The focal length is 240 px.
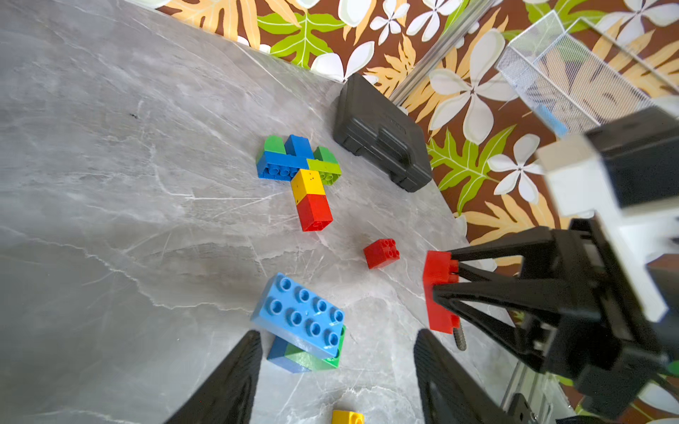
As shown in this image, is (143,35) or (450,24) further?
(450,24)

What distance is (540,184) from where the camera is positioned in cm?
55.5

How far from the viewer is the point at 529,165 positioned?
56.8 centimetres

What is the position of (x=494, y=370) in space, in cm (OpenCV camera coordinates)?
(28.9, 27.8, 43.7)

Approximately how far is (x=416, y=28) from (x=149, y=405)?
79.4 cm

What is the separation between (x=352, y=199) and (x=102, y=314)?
0.330m

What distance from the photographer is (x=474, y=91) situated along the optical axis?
64.5 cm

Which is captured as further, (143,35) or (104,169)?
(143,35)

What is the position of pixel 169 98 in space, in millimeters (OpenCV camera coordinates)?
(-211, -131, 298)

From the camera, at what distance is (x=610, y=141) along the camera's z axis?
0.106 m

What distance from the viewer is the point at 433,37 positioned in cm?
66.1

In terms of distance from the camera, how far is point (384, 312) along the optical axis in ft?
1.132

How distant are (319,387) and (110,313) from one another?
0.637ft

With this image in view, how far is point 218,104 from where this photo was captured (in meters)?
0.340

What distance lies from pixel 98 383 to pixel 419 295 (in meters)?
0.394

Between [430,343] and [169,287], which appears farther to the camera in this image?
[169,287]

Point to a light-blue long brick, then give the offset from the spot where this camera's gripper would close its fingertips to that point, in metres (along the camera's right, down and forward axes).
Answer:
(302, 312), offset (-0.025, 0.018, 0.074)

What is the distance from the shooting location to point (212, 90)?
1.134ft
